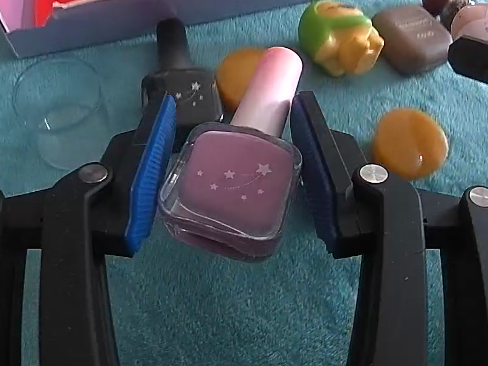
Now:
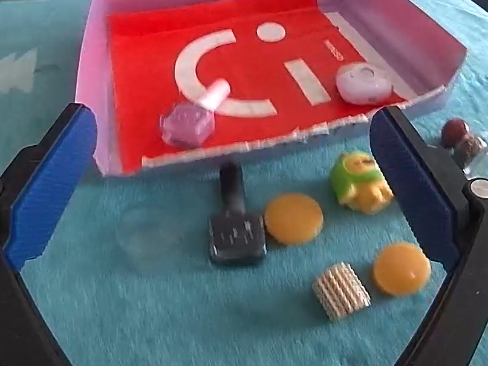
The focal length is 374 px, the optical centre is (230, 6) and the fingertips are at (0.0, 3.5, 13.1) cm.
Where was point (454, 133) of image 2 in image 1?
out of view
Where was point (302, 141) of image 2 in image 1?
out of view
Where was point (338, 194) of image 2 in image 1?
[311, 50]
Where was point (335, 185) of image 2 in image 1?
[306, 40]
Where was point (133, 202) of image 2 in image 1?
[47, 77]
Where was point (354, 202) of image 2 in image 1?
[334, 59]
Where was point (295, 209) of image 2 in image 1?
[255, 58]
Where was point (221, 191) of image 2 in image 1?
[159, 51]
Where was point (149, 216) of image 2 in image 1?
[67, 92]
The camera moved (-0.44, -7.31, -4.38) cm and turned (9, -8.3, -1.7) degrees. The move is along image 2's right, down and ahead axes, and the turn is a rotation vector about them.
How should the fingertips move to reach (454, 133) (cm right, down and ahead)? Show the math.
Match in image 1: out of view, so can't triangulate
Depth ≈ 25.9 cm
Right of the camera ≈ 18.7 cm
Down from the camera ≈ 10.6 cm
Offset = (right, down, depth) − fingertips = (18.7, 10.6, 25.9) − (0.0, 3.5, 13.1) = (18.7, 7.1, 12.8) cm
Between the fingers? no
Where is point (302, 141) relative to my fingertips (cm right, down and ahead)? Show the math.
Match in image 1: out of view, so can't triangulate
Depth ≈ 25.0 cm
Right of the camera ≈ 5.1 cm
Down from the camera ≈ 9.6 cm
Offset = (right, down, depth) − fingertips = (5.1, 9.6, 25.0) − (0.0, 3.5, 13.1) = (5.1, 6.1, 11.9) cm
Between the fingers? no
